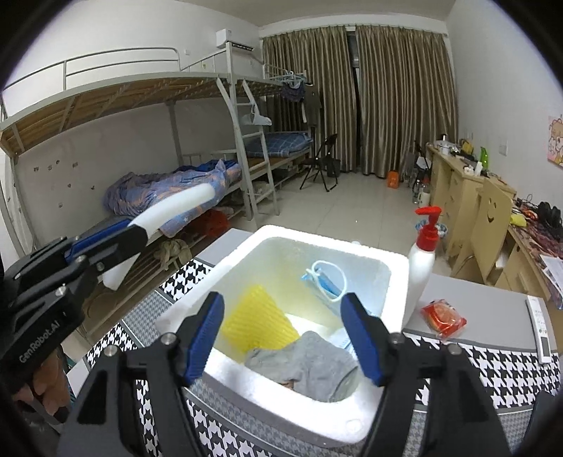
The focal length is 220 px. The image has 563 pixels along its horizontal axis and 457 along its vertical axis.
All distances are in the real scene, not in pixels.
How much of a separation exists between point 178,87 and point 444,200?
3.01 metres

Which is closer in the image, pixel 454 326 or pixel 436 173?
pixel 454 326

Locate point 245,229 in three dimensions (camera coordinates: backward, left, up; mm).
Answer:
(-2110, 362, 106)

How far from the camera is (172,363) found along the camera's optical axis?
0.06 m

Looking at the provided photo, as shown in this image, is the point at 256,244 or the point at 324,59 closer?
the point at 256,244

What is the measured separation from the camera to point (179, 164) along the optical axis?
2.34m

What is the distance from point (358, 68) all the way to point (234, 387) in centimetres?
405.4

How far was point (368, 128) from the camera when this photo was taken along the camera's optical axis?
2976 millimetres

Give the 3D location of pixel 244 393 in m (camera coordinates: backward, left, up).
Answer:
(-0.102, 0.022, -0.090)

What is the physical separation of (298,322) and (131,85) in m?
1.63

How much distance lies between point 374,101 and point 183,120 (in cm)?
284.1

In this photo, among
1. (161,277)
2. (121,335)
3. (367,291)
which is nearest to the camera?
(367,291)

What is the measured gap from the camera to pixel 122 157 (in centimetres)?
164.9

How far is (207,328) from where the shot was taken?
87 millimetres

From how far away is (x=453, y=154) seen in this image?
178.5 centimetres

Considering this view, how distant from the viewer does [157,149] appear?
2002 mm

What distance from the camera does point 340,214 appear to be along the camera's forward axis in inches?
88.65
